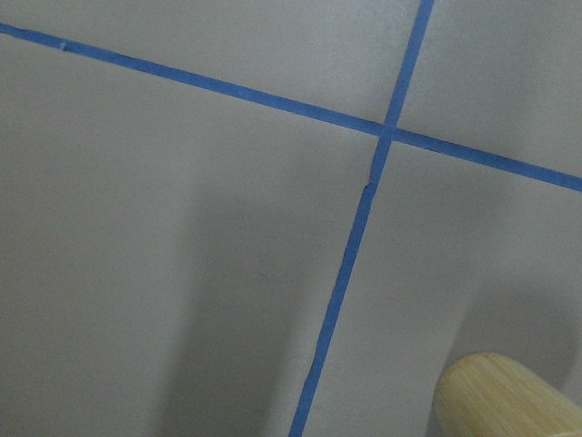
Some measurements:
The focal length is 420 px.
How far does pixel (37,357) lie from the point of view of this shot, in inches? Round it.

14in

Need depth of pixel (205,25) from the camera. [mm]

350mm

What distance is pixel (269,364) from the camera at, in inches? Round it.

13in

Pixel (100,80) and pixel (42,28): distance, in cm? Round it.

7cm

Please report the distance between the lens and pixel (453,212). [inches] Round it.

13in

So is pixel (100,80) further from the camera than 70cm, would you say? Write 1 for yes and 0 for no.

0

